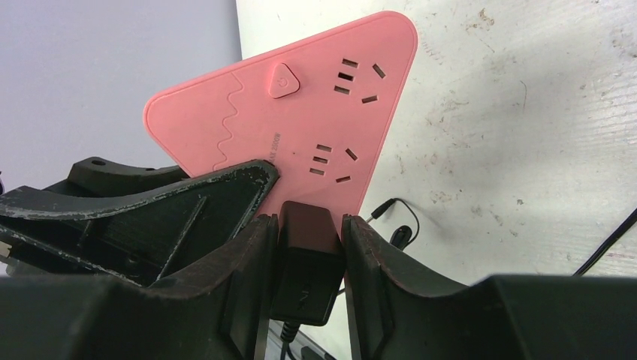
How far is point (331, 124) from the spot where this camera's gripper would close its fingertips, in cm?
4.7

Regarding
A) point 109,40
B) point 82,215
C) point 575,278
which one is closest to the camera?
point 575,278

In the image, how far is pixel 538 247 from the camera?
0.21m

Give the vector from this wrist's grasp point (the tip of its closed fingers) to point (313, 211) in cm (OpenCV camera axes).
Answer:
(0.2, -0.3, 1.2)

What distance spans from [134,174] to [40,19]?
56.0cm

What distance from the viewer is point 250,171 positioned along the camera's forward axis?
0.16 m

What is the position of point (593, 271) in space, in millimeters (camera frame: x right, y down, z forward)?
(157, 52, 183)

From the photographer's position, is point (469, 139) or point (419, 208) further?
point (419, 208)

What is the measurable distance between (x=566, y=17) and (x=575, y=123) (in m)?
0.06

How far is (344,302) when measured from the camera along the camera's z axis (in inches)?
16.46

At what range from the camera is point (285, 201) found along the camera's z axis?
170mm

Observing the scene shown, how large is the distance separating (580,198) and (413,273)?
0.17 meters

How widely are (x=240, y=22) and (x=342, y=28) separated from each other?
0.62 metres

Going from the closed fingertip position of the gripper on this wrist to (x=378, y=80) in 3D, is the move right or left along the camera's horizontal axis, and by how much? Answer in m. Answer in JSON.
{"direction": "right", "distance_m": 0.032}

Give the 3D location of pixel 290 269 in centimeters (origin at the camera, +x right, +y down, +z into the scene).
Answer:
(-1.0, 3.4, 12.4)

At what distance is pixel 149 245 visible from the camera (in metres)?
0.16

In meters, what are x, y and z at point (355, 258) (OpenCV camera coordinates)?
(0.013, 0.025, 0.105)

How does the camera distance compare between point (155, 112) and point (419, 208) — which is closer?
point (155, 112)

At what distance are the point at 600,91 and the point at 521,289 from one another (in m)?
0.20

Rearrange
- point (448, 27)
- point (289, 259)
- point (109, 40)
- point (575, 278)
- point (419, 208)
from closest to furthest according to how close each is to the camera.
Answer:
point (575, 278) → point (289, 259) → point (448, 27) → point (419, 208) → point (109, 40)

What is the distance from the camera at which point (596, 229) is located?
0.18 metres

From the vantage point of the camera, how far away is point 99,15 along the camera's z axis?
0.58 meters

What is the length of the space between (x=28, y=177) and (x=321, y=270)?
0.62 m

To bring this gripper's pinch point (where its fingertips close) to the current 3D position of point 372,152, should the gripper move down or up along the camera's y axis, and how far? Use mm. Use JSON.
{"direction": "up", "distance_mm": 32}

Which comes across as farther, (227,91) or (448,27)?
(448,27)

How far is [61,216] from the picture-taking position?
5.54 inches

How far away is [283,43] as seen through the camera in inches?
19.95
